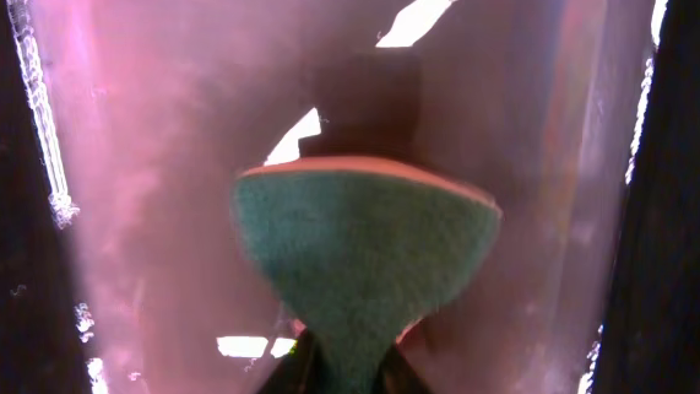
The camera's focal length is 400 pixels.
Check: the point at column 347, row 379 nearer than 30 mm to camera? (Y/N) N
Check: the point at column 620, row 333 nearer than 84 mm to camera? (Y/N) N
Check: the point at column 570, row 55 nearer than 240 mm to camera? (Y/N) Y
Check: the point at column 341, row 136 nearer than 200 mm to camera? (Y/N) Y
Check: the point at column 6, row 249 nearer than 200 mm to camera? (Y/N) Y
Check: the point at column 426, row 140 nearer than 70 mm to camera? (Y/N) N
